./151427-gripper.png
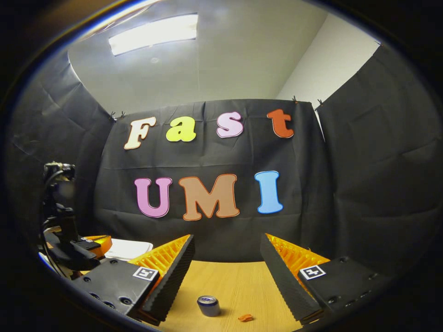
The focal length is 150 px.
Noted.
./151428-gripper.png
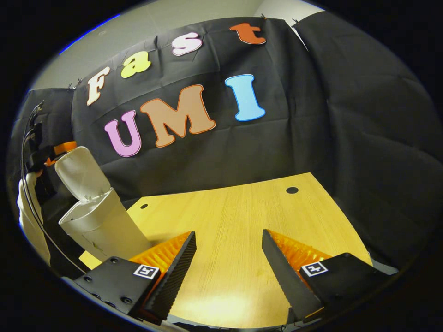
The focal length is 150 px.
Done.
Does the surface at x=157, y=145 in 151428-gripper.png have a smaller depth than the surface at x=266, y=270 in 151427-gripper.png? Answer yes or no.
No
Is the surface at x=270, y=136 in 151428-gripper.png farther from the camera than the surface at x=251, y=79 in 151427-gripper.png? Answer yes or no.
No
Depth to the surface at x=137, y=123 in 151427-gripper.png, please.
45.4 in
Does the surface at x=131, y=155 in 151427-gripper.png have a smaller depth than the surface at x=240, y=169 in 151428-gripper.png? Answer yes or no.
No
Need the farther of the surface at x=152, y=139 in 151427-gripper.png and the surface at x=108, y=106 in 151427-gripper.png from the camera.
The surface at x=108, y=106 in 151427-gripper.png
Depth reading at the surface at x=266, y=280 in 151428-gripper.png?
9.4 in
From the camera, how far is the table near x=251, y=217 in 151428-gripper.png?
19.8 in
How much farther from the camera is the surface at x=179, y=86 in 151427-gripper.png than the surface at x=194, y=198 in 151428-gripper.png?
60.3 in
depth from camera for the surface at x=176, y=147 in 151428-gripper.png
32.4 in
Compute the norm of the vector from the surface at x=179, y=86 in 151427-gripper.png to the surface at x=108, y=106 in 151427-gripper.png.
63.5 in
